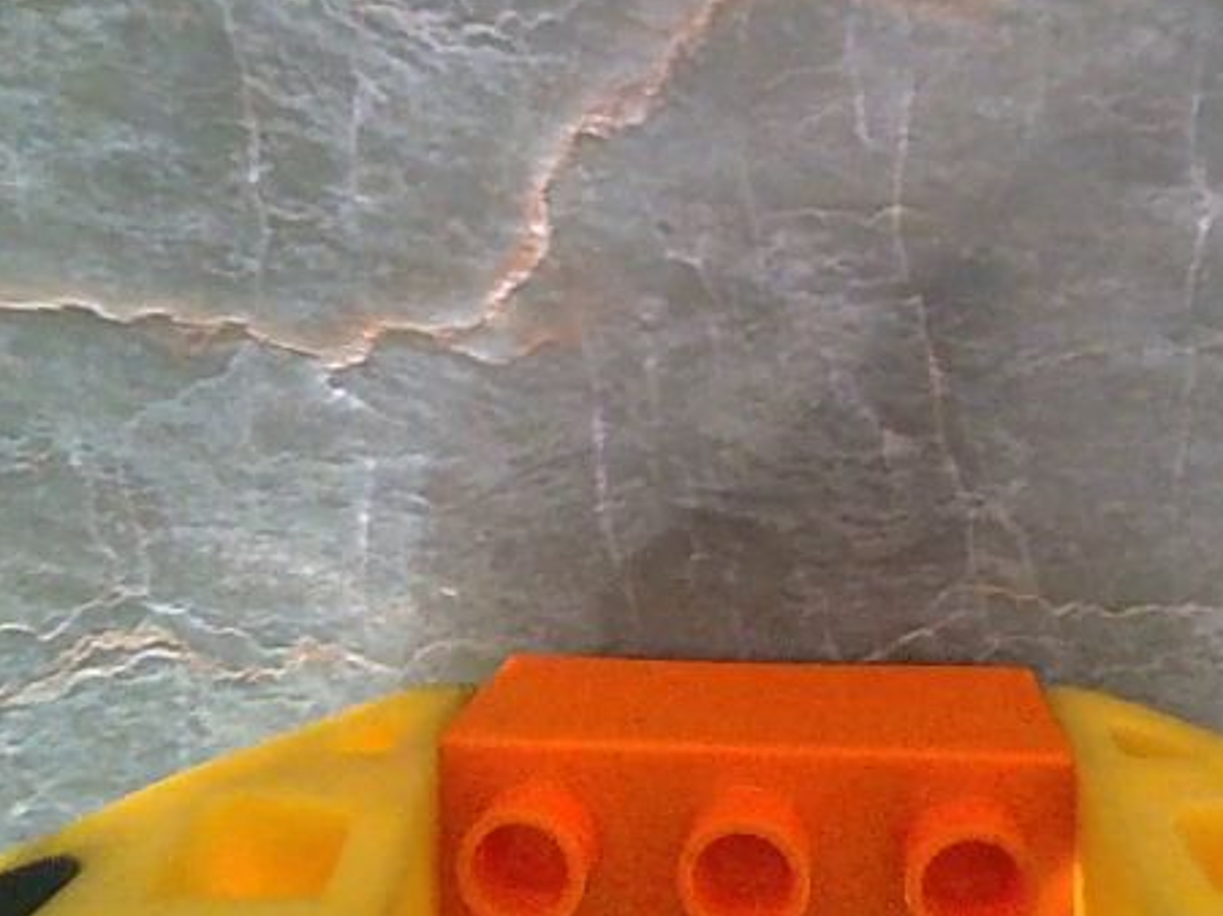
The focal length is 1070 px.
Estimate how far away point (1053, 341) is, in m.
0.096
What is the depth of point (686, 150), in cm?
9.8
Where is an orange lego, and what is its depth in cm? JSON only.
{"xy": [675, 833], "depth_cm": 7.8}
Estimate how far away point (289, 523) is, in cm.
10.2
